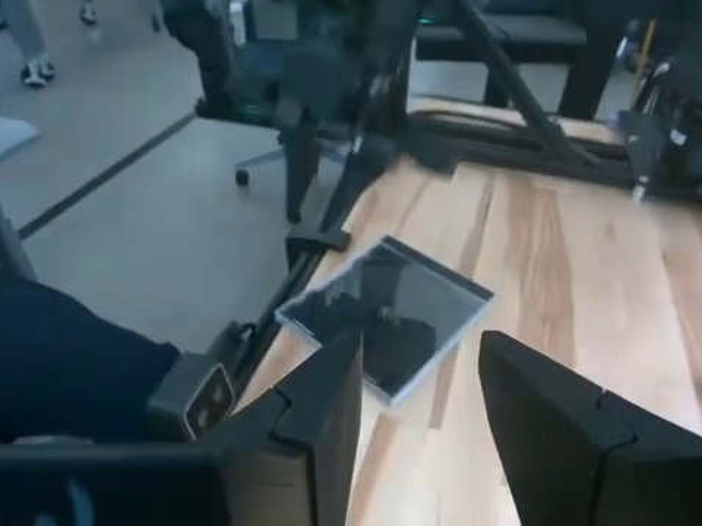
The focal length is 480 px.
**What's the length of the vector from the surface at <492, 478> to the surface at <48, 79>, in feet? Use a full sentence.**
As the crow flies, the surface at <492, 478> to the surface at <48, 79> is 13.0 feet.

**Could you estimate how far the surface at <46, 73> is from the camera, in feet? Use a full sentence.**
The surface at <46, 73> has a depth from the camera of 10.9 feet.

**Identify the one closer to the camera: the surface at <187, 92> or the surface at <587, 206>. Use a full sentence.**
From the camera's viewpoint, the closer of the surface at <187, 92> and the surface at <587, 206> is the surface at <587, 206>.

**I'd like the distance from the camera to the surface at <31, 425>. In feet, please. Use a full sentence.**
From the lens, the surface at <31, 425> is about 1.9 feet away.

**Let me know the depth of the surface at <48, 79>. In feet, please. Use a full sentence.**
The distance from the camera to the surface at <48, 79> is 10.9 feet.

